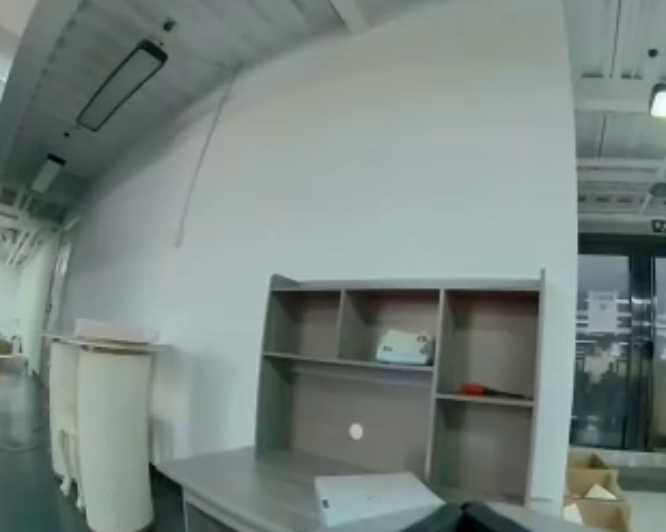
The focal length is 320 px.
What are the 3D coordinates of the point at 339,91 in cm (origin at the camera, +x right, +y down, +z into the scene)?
(-1.0, -79.5, 152.4)

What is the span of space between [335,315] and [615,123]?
92.95 inches

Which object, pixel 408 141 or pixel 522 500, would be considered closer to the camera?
pixel 522 500

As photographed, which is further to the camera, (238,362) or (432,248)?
(238,362)

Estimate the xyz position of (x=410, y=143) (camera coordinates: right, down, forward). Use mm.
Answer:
(253, -450, 1175)

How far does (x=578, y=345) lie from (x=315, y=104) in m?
3.13

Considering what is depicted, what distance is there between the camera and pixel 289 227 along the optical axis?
54.98 inches

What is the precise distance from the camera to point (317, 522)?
1.815ft

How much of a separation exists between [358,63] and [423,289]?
1.24m

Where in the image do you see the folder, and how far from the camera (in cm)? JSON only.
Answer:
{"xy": [376, 496], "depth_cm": 56.3}

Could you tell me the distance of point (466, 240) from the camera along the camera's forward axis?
3.047 feet

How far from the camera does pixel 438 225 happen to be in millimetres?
1000

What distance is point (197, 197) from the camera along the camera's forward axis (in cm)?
196.4

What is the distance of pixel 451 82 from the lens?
46.18 inches

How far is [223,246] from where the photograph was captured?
5.406 feet

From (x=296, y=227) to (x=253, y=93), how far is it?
112.9 centimetres

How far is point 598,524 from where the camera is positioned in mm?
736

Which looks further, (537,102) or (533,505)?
(537,102)
